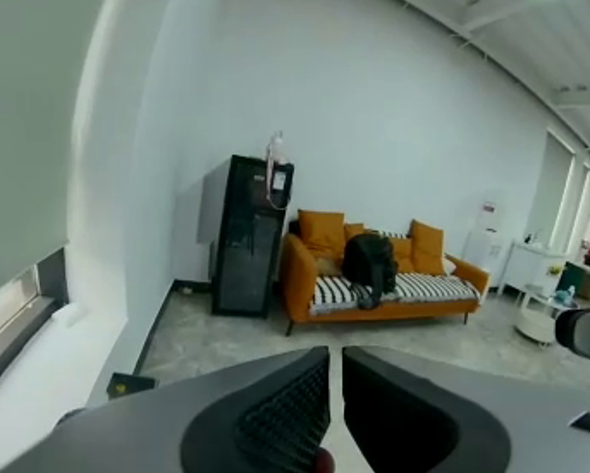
Of the spot at pixel [248, 217] and the spot at pixel [511, 222], nearest the camera position is the spot at pixel [248, 217].
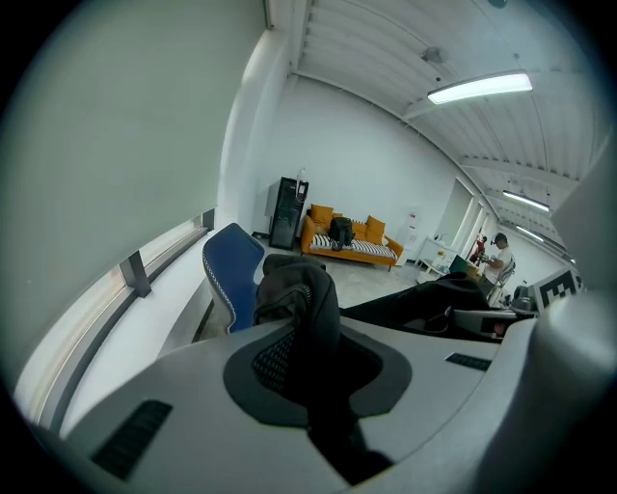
Of the spot at pixel [234, 221] and the spot at pixel [221, 267], nearest the camera position is the spot at pixel [221, 267].
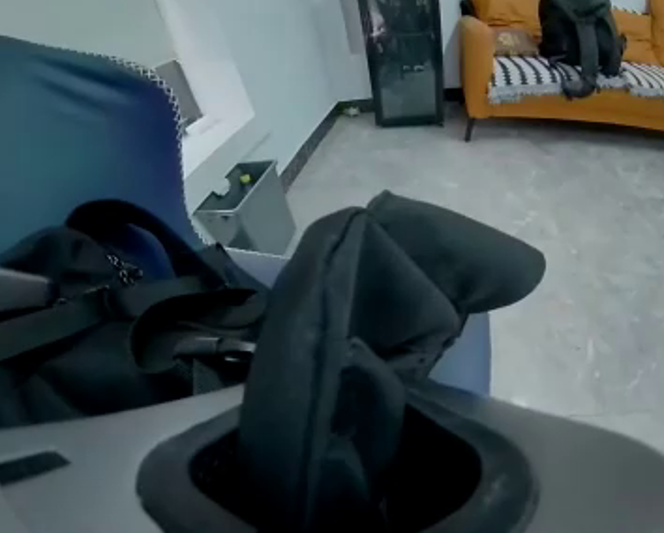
Of the spot at pixel [389, 0] and the spot at pixel [293, 425], nearest the camera position is the spot at pixel [293, 425].
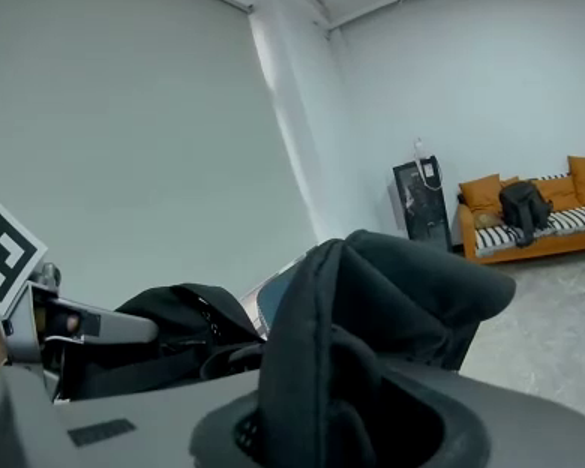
Of the spot at pixel [213, 146] and the spot at pixel [431, 207], nearest the camera position is the spot at pixel [213, 146].
